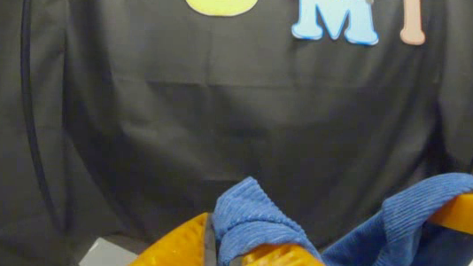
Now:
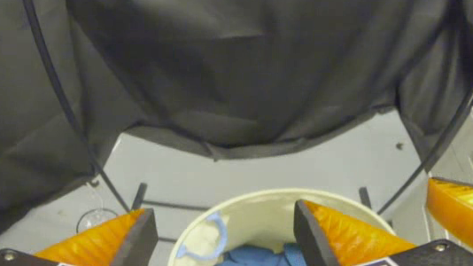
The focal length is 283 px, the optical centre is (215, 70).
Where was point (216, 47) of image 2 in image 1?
[200, 184]
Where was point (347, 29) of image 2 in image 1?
[327, 173]
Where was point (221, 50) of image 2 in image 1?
[204, 187]
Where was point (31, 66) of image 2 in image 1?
[22, 169]
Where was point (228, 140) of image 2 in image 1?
hidden
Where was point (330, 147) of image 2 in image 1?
out of view
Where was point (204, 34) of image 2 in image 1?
[189, 172]
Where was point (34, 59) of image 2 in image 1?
[26, 163]
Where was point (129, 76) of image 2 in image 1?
[114, 195]
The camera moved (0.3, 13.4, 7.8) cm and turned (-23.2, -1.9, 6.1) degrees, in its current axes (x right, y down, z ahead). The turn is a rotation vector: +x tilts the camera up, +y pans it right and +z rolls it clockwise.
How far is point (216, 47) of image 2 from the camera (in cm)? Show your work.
Same point in image 1: (200, 184)
Lens distortion: too large to triangulate
Depth ≈ 87.3 cm
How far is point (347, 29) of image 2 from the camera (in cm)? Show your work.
Same point in image 1: (327, 173)
Lens distortion: too large to triangulate
Depth ≈ 81.9 cm
